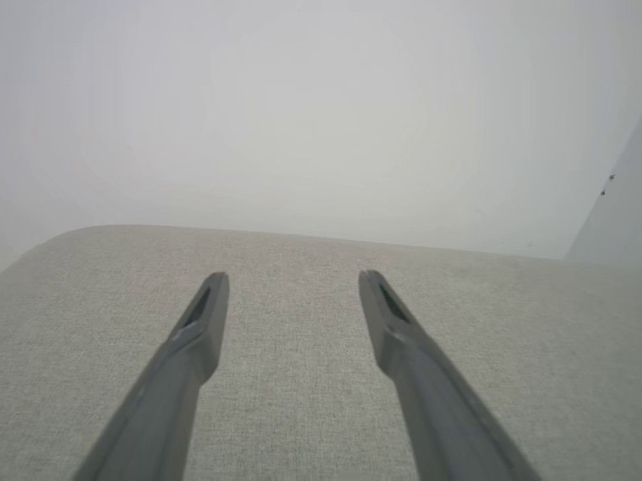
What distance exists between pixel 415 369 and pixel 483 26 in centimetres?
67.5

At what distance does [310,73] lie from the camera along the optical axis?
552 millimetres

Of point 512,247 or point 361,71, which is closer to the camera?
point 361,71

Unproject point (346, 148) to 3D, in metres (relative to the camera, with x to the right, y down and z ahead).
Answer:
(0.049, -0.177, 0.628)

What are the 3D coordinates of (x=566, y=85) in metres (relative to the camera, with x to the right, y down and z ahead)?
(0.465, -0.294, 0.629)

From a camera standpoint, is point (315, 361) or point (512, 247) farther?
point (512, 247)

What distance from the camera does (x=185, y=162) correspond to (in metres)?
0.596

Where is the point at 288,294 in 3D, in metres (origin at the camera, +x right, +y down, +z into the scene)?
(-0.036, 0.059, 0.359)

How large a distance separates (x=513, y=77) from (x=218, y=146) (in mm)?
557

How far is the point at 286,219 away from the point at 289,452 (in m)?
0.502

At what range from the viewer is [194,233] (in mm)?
481

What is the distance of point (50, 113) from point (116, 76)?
0.141 metres

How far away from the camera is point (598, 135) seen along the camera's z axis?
0.688 meters

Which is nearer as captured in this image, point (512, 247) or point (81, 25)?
point (81, 25)

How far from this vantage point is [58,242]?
16.77 inches

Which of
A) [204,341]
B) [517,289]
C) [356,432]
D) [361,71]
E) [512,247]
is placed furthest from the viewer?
[512,247]

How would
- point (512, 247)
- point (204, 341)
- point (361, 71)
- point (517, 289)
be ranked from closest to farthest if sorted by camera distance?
1. point (204, 341)
2. point (517, 289)
3. point (361, 71)
4. point (512, 247)

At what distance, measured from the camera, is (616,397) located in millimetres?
291

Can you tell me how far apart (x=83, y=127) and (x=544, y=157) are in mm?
901

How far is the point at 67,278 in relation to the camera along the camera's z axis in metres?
0.346

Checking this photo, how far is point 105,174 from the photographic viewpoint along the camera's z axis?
1.916 feet

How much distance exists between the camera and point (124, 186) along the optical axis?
1.968 feet

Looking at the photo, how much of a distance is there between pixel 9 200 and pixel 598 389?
0.923 m
